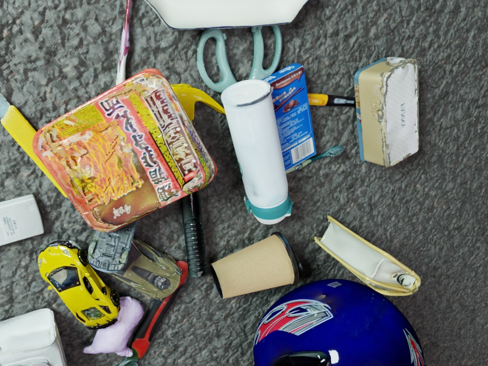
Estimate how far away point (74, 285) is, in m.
0.643
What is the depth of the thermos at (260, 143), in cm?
68.0
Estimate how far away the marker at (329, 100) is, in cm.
74.9
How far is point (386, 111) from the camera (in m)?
0.742
